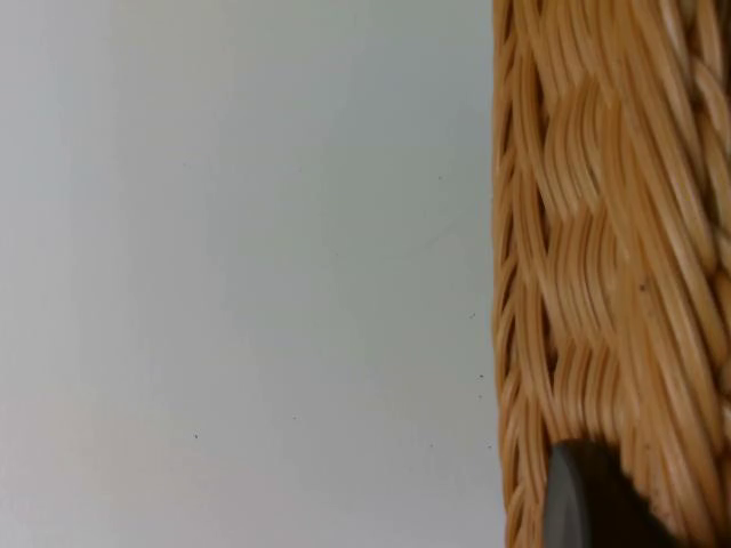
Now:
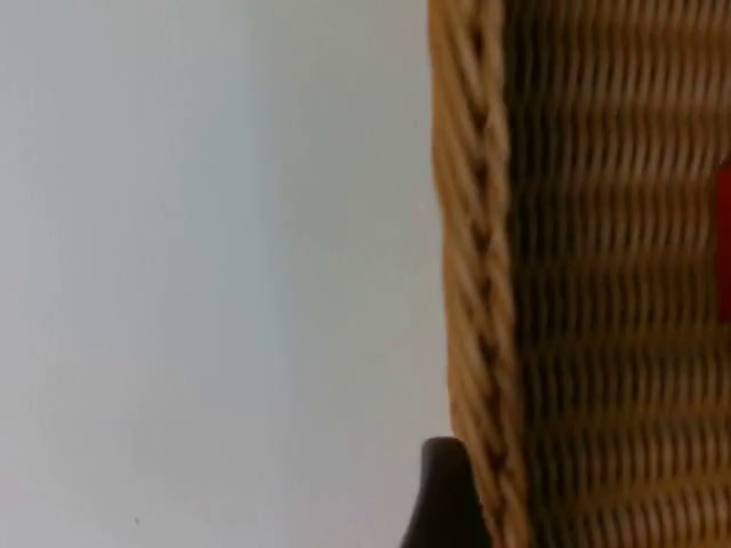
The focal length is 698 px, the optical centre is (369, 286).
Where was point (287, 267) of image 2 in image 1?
[334, 253]
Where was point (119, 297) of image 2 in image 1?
[203, 259]
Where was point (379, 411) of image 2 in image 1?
[395, 378]
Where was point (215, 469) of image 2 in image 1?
[260, 405]
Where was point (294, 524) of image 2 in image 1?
[316, 459]
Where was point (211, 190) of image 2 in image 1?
[283, 185]
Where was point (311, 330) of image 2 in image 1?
[348, 305]
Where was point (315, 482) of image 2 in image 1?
[337, 427]
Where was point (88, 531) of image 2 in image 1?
[156, 439]
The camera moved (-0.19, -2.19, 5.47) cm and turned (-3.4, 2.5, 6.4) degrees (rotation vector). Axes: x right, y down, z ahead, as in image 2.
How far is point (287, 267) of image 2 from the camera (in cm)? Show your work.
Match in image 1: (334, 253)
Lens distortion: small
Corrected for the turn = (334, 253) rotated by (3.4, -2.5, -6.4) degrees = (297, 217)
Parallax in y = 217 - 267 = -50 px
Pixels from centre = 217 - 286 = -69 px
Depth = (focal length * move down - pixels from centre * move ahead) / parallax = (698 * (-2.19) - (-69) * 5.47) / (-50) = (-1528.62 - (-377.43)) / (-50) = -1151.19 / (-50) = 23.0 cm
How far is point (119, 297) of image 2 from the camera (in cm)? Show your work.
Match in image 1: (203, 259)
Lens distortion: small
Corrected for the turn = (203, 259) rotated by (3.4, -2.5, -6.4) degrees = (166, 238)
Parallax in y = 238 - 297 = -59 px
Pixels from centre = 238 - 286 = -48 px
Depth = (focal length * move down - pixels from centre * move ahead) / parallax = (698 * (-2.19) - (-48) * 5.47) / (-59) = (-1528.62 - (-262.56)) / (-59) = -1266.06 / (-59) = 21.5 cm
